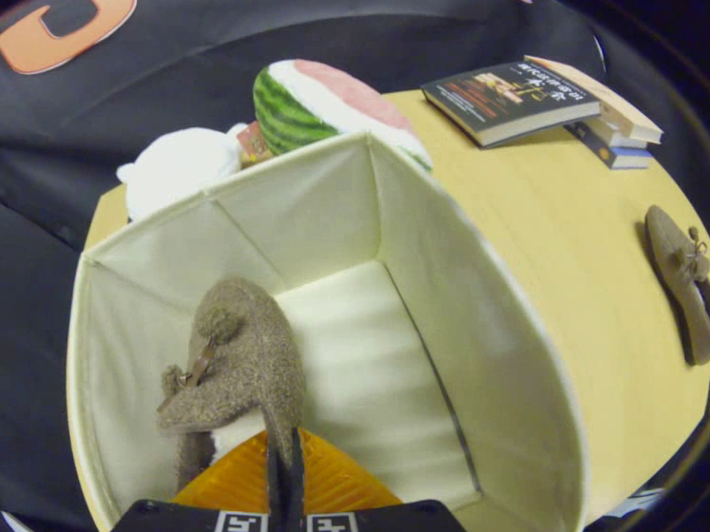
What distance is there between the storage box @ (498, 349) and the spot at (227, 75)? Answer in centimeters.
~64 centimeters
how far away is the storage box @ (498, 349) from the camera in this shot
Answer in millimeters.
It's about 124 millimeters away.
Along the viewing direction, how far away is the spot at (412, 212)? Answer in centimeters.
The depth is 17 centimeters.
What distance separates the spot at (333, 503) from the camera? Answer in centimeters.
Around 7 centimeters.
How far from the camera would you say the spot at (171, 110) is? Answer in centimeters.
46 centimeters from the camera.
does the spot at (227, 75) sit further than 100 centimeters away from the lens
No
